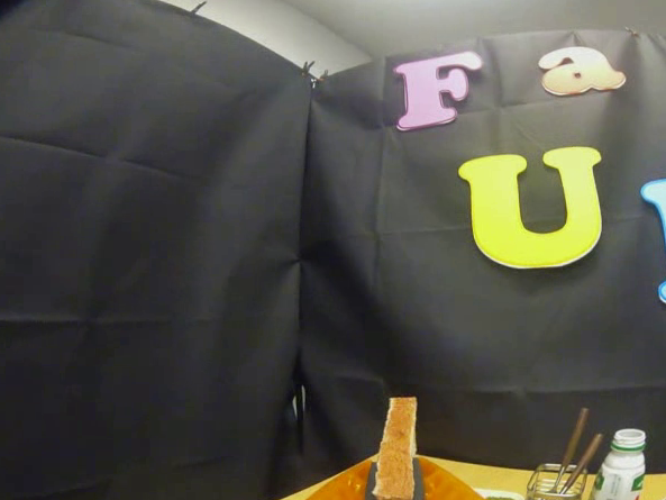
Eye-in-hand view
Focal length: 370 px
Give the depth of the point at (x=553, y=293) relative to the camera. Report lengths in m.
About 0.614 m.
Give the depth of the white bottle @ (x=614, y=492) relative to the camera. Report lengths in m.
About 0.206 m.
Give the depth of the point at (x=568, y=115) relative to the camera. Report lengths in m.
About 0.702 m.
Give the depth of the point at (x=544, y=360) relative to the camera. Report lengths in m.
About 0.579 m.
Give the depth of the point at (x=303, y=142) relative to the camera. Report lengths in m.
About 1.139 m.
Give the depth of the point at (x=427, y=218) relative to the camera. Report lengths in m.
About 0.835 m.
